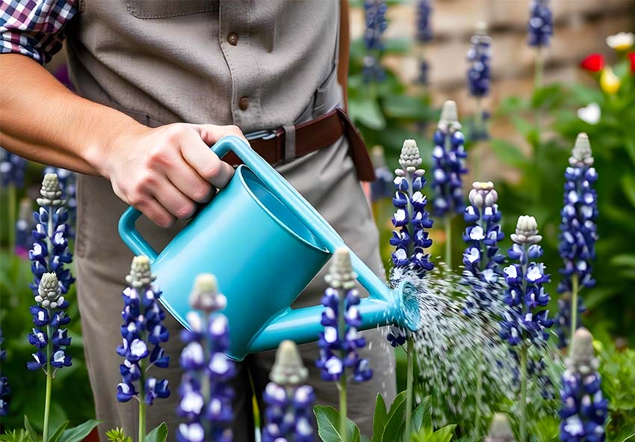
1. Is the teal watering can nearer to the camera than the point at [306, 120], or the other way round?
teal watering can
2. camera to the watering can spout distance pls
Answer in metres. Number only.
1.4
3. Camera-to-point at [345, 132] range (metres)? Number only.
1.9
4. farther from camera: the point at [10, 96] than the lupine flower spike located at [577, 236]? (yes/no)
no
